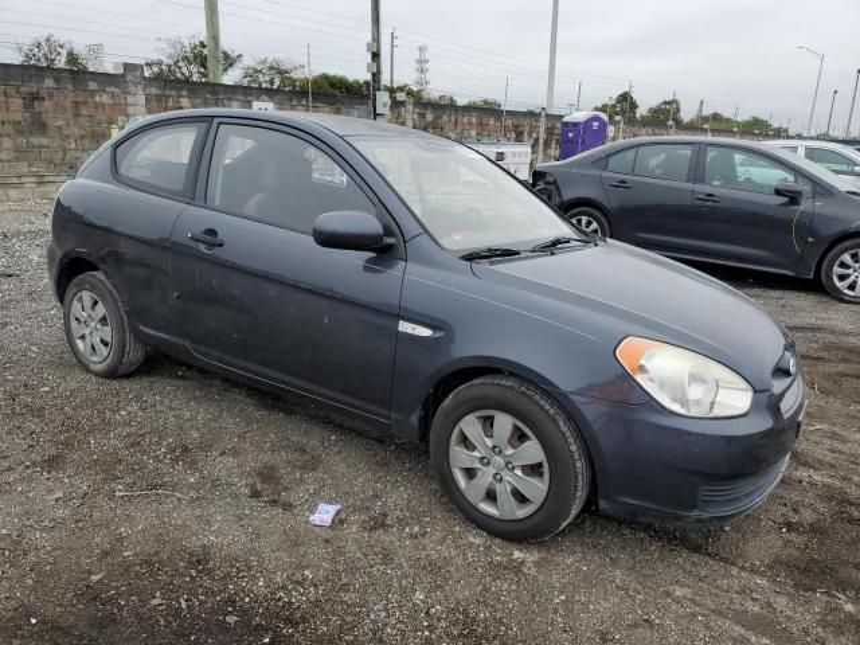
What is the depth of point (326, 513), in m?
2.983
